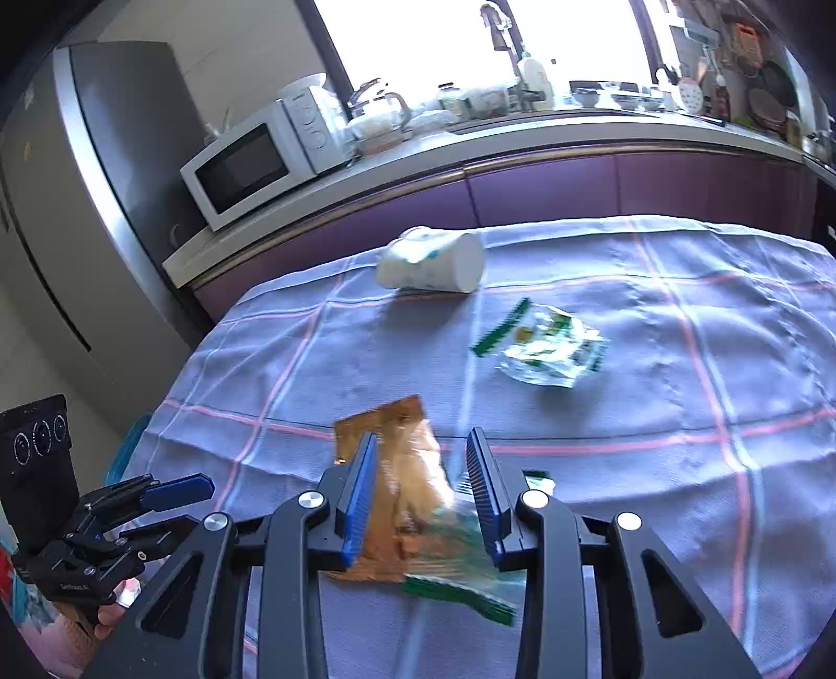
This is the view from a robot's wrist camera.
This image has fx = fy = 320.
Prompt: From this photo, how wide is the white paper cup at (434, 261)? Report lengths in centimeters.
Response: ~9.7 cm

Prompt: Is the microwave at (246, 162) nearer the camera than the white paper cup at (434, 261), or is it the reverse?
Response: the white paper cup

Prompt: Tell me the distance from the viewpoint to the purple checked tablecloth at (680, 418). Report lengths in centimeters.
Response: ~13.8 cm

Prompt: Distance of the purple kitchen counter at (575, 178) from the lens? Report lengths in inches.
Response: ~21.0 in

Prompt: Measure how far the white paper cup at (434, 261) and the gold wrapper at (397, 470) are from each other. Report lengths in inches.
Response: ~6.7 in

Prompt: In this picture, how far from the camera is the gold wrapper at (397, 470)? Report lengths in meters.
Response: ~0.162 m

